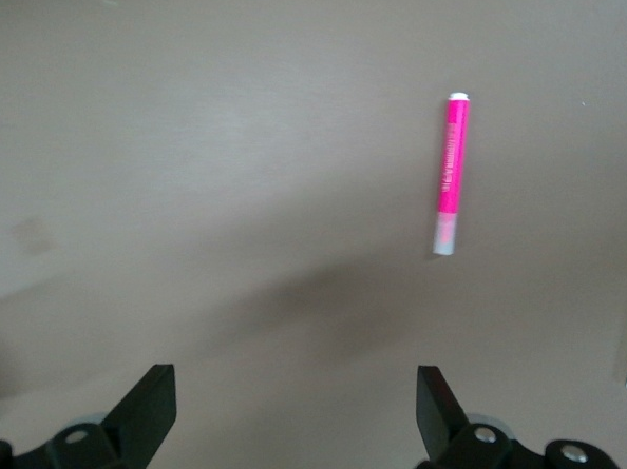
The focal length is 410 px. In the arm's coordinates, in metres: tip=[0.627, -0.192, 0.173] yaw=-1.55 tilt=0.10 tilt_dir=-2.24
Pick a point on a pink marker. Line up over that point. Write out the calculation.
Pink marker: pixel (459, 102)
Where the gripper would land: (294, 263)
Error right in the image ~ 0.136 m
Error up in the image ~ 0.128 m
Image right, in the arm's axes = (cos(yaw), sin(yaw)) = (cos(-1.55), sin(-1.55)) = (0.021, -1.000)
Image up, in the arm's axes = (-sin(yaw), cos(yaw)) = (1.000, 0.021)
Move = error right * image right + error up * image up = 0.136 * (0.021, -1.000) + 0.128 * (1.000, 0.021) = (0.131, -0.133) m
Goal = tip + move = (0.627, -0.192) + (0.131, -0.133) = (0.758, -0.325) m
Length of the move = sqrt(0.131**2 + (-0.133)**2) = 0.187 m
Already lined up (within 0.02 m)? 0.187 >= 0.02, so no
